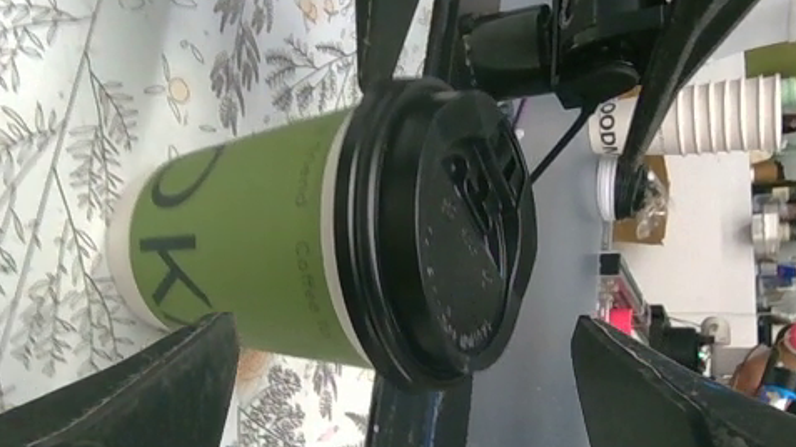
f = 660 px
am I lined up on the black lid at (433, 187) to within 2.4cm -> yes
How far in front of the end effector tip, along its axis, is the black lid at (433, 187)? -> about 3.4cm
